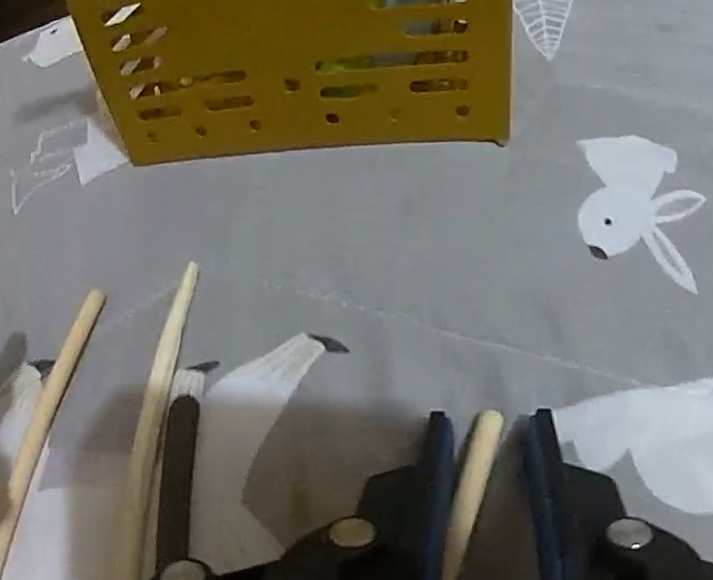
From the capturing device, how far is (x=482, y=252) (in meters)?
0.156

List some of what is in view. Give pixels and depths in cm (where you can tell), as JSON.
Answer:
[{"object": "pale wooden chopstick", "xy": [463, 503]}, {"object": "dark-handled utensil", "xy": [178, 476], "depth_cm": 13.1}]

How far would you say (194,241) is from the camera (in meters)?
0.182

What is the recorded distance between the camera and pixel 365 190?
0.181m

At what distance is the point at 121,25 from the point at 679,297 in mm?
199

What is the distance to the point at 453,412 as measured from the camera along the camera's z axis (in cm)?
12.9

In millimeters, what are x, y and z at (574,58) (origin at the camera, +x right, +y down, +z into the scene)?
(87, -98, 208)

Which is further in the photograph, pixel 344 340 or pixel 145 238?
pixel 145 238

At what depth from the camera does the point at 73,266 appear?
0.187 metres

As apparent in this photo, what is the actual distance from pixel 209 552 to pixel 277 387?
0.149 feet

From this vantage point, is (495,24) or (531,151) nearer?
(495,24)

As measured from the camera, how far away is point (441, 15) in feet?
0.509

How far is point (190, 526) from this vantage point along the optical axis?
123 mm

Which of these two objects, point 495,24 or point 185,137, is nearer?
point 495,24

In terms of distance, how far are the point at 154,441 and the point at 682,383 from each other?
0.135 m

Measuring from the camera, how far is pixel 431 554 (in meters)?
0.076

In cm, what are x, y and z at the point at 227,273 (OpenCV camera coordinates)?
(-4.0, -0.5, 17.0)

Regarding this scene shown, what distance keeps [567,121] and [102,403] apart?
17.9 cm
